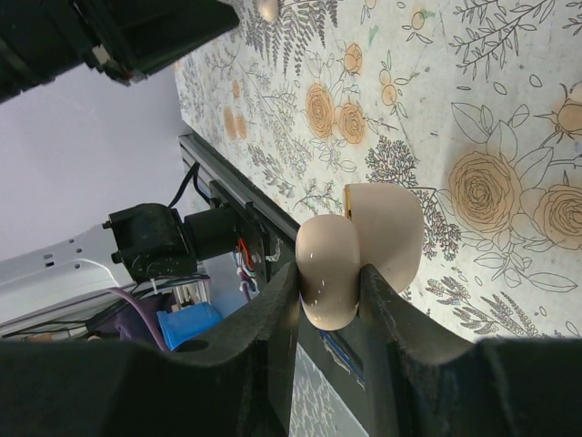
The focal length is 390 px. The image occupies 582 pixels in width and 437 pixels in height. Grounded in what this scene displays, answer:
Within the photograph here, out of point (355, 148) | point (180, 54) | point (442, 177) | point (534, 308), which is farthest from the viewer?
point (180, 54)

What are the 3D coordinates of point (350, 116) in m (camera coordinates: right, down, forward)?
(0.039, -0.067, 0.254)

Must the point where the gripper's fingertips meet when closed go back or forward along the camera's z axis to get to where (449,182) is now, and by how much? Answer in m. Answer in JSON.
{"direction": "forward", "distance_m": 0.044}

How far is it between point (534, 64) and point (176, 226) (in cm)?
42.6

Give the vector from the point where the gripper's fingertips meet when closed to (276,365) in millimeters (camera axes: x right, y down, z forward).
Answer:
(-18, 11, -65)

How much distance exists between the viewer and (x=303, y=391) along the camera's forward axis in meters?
0.486

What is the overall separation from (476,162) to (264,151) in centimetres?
26.1

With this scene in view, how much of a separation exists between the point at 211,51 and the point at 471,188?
15.24 inches

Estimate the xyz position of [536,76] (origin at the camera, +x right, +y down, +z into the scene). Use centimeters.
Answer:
(9.3, -5.4, 14.0)

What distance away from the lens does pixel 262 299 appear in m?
0.105

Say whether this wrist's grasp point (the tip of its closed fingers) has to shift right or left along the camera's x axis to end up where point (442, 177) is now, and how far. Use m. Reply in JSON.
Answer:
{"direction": "right", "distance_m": 0.063}

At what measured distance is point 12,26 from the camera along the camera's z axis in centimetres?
24.5

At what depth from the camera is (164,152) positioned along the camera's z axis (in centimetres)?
76.3

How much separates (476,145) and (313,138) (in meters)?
0.154

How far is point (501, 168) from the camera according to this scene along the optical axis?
16.3 centimetres

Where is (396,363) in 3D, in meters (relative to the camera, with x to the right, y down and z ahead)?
(0.017, 0.023, 0.061)

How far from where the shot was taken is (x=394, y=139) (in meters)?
0.222

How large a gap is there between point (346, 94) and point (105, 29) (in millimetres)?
152

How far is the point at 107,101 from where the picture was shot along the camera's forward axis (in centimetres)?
68.6

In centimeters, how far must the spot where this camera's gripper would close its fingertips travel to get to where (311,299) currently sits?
1.8

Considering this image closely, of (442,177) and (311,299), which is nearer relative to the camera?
(311,299)

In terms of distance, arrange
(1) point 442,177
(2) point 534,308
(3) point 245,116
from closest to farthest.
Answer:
(2) point 534,308 → (1) point 442,177 → (3) point 245,116

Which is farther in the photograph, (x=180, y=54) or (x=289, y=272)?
(x=180, y=54)

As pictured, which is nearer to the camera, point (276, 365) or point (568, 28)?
point (276, 365)

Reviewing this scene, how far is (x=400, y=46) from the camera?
0.199m

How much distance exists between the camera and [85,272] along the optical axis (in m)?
0.443

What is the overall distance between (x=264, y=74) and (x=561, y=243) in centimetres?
28.5
